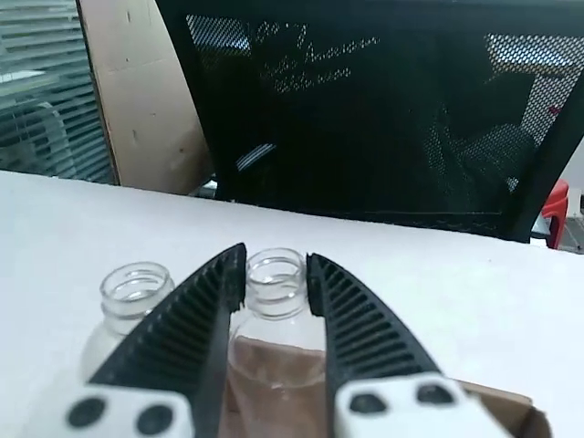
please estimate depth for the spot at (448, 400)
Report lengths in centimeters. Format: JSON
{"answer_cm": 7.7}
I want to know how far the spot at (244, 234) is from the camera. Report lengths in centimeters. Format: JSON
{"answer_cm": 36.3}
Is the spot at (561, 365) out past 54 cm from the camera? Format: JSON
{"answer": false}
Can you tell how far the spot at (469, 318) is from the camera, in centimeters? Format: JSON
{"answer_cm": 27.6}
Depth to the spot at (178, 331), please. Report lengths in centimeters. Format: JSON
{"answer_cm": 9.9}
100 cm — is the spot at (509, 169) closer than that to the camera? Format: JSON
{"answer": true}
